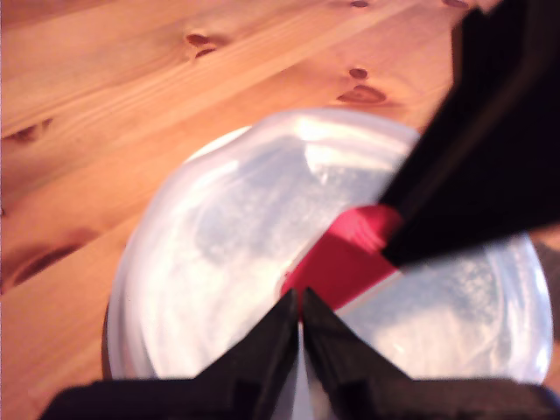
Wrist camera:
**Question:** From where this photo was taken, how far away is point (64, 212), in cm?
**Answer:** 21.5 cm.

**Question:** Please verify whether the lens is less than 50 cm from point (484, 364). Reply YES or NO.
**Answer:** YES.

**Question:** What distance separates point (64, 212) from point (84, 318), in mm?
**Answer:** 63 mm.

